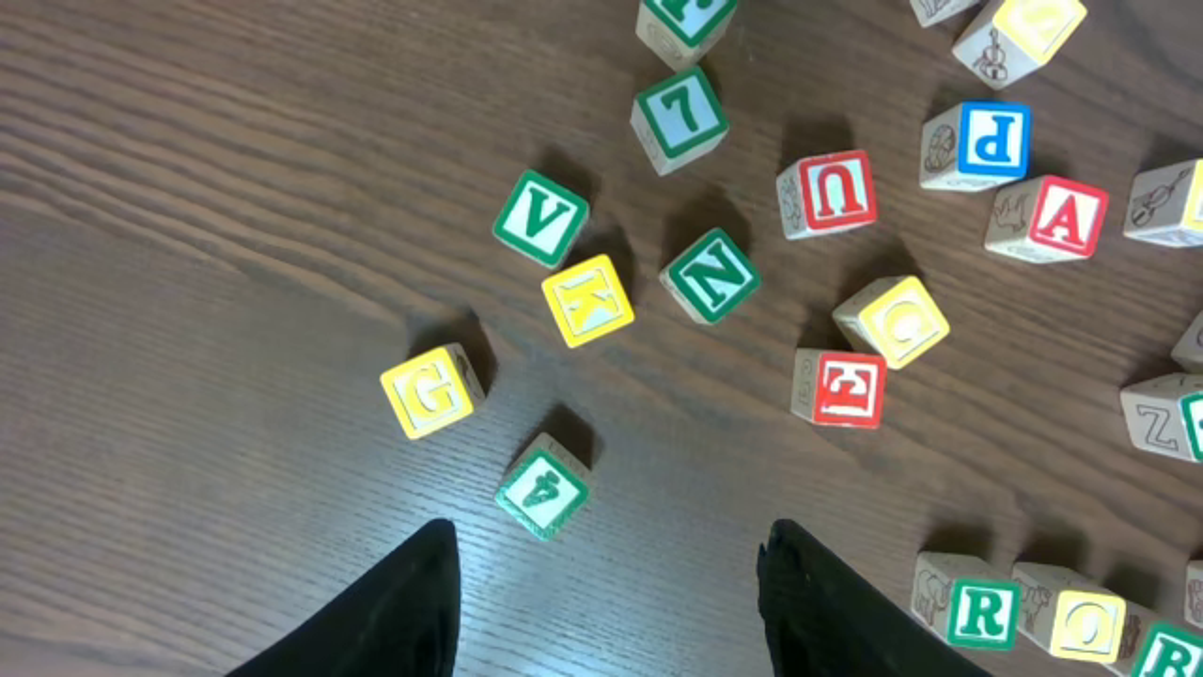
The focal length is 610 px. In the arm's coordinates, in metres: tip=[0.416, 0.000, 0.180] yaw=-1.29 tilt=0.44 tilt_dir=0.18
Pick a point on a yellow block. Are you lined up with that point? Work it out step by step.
Yellow block: at (583, 290)
Going straight down, the gripper lands at: (582, 406)
Gap right in the picture: about -0.001 m
Gap up in the picture: about 0.051 m
Picture right, in the arm's axes = (cos(yaw), sin(yaw)) = (cos(-1.29), sin(-1.29)) = (0.277, -0.961)
Picture up, in the arm's axes = (-sin(yaw), cos(yaw)) = (0.961, 0.277)
Move = gap right * picture right + gap up * picture up = -0.001 * (0.277, -0.961) + 0.051 * (0.961, 0.277) = (0.049, 0.015) m
New position = tip + move = (0.416, 0.000) + (0.049, 0.015) = (0.465, 0.015) m
Distance to move = sqrt(0.049^2 + 0.015^2) = 0.051 m
Lined up (within 0.02 m)? 0.051 >= 0.02, so no
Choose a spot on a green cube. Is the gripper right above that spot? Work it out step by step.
Green cube: at (546, 486)
Going straight down, the gripper lands at: (582, 406)
Gap right in the picture: about -0.016 m
Gap up in the picture: about -0.030 m
Picture right, in the arm's axes = (cos(yaw), sin(yaw)) = (cos(-1.29), sin(-1.29)) = (0.277, -0.961)
Picture up, in the arm's axes = (-sin(yaw), cos(yaw)) = (0.961, 0.277)
Move = gap right * picture right + gap up * picture up = -0.016 * (0.277, -0.961) + (-0.030) * (0.961, 0.277) = (-0.033, 0.007) m
New position = tip + move = (0.416, 0.000) + (-0.033, 0.007) = (0.383, 0.007) m
Distance to move = sqrt((-0.033)^2 + 0.007^2) = 0.034 m
Lined up (within 0.02 m)? 0.034 >= 0.02, so no
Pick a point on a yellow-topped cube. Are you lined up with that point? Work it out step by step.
Yellow-topped cube: at (433, 386)
Going straight down, the gripper lands at: (582, 406)
Gap right in the picture: about -0.061 m
Gap up in the picture: about 0.011 m
Picture right, in the arm's axes = (cos(yaw), sin(yaw)) = (cos(-1.29), sin(-1.29)) = (0.277, -0.961)
Picture up, in the arm's axes = (-sin(yaw), cos(yaw)) = (0.961, 0.277)
Move = gap right * picture right + gap up * picture up = -0.061 * (0.277, -0.961) + 0.011 * (0.961, 0.277) = (-0.006, 0.062) m
New position = tip + move = (0.416, 0.000) + (-0.006, 0.062) = (0.410, 0.062) m
Distance to move = sqrt((-0.006)^2 + 0.062^2) = 0.062 m
Lined up (within 0.02 m)? 0.062 >= 0.02, so no
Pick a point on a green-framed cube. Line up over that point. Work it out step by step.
Green-framed cube: at (546, 215)
Going straight down, the gripper lands at: (582, 406)
Gap right in the picture: about -0.016 m
Gap up in the picture: about 0.081 m
Picture right, in the arm's axes = (cos(yaw), sin(yaw)) = (cos(-1.29), sin(-1.29)) = (0.277, -0.961)
Picture up, in the arm's axes = (-sin(yaw), cos(yaw)) = (0.961, 0.277)
Move = gap right * picture right + gap up * picture up = -0.016 * (0.277, -0.961) + 0.081 * (0.961, 0.277) = (0.073, 0.038) m
New position = tip + move = (0.416, 0.000) + (0.073, 0.038) = (0.489, 0.038) m
Distance to move = sqrt(0.073^2 + 0.038^2) = 0.082 m
Lined up to begin with (within 0.02 m)? 0.082 >= 0.02, so no
